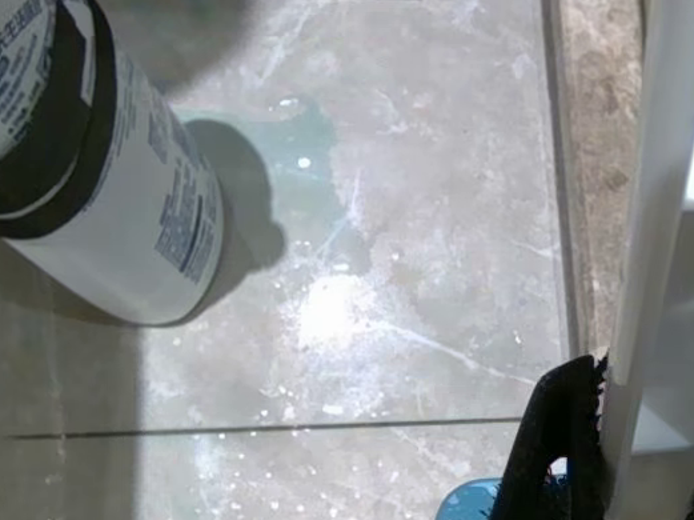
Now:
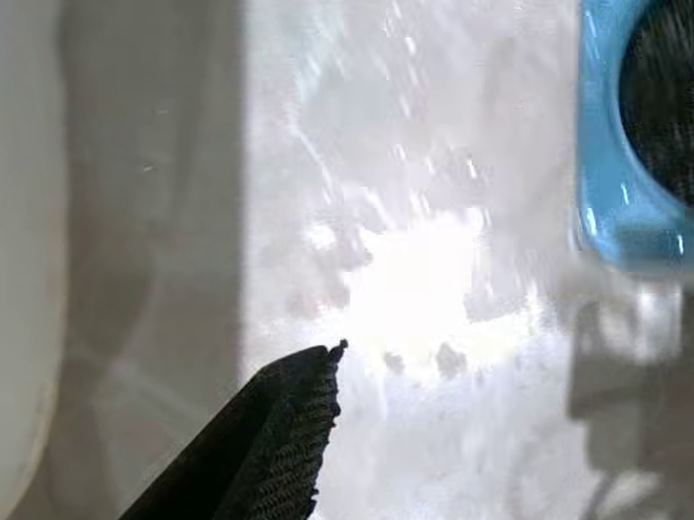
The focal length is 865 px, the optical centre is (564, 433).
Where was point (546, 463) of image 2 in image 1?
out of view
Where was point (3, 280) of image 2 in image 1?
out of view
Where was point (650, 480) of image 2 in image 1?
out of view
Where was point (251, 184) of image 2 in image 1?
out of view
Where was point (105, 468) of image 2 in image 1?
out of view
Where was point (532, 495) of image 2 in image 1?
out of view
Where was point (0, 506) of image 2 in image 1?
out of view
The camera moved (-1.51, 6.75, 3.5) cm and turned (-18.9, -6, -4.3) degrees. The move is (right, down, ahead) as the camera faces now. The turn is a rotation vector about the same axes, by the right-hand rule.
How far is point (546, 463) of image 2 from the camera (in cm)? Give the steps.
Match in image 1: out of view, so can't triangulate
Estimated depth ≈ 43.4 cm
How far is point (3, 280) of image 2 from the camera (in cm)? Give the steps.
Match in image 1: out of view, so can't triangulate
Estimated depth ≈ 38.4 cm
